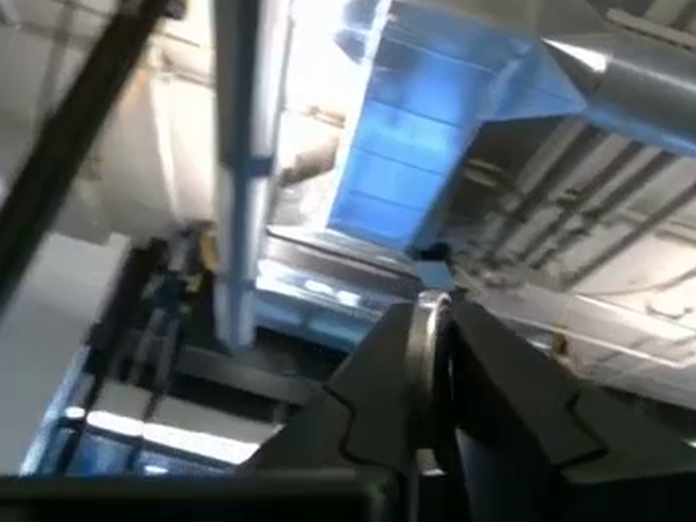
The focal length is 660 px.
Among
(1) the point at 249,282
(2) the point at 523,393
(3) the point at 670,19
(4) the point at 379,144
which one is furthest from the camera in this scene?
(1) the point at 249,282

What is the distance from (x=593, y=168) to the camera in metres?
2.644

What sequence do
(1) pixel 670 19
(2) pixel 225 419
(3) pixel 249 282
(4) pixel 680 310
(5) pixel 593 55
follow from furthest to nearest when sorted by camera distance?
(2) pixel 225 419 > (4) pixel 680 310 > (3) pixel 249 282 > (1) pixel 670 19 > (5) pixel 593 55

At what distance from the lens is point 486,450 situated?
8.5cm

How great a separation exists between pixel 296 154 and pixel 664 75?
1.696 m

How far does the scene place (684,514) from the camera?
4.2 cm

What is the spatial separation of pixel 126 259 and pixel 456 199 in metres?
2.125

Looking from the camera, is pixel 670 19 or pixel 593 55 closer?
pixel 593 55

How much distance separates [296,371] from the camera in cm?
425.3

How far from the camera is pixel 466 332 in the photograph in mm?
95

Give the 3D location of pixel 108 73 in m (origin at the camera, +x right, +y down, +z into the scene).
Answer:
(-0.213, -0.167, 0.590)

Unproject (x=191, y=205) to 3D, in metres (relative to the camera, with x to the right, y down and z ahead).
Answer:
(-0.903, -0.326, 3.862)

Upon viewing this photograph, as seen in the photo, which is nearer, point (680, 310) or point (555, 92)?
point (555, 92)

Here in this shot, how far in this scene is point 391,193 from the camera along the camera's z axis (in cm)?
257.6

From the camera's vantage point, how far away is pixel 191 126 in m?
3.258

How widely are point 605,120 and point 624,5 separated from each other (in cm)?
37.3

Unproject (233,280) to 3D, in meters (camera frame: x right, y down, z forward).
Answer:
(-0.505, 0.082, 2.978)

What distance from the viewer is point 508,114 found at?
1.981 m

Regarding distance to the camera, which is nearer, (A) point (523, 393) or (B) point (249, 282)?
(A) point (523, 393)

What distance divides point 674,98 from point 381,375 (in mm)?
1981

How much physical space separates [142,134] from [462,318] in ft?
11.451

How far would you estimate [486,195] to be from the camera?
117.00 inches

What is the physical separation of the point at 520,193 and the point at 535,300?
1050 millimetres
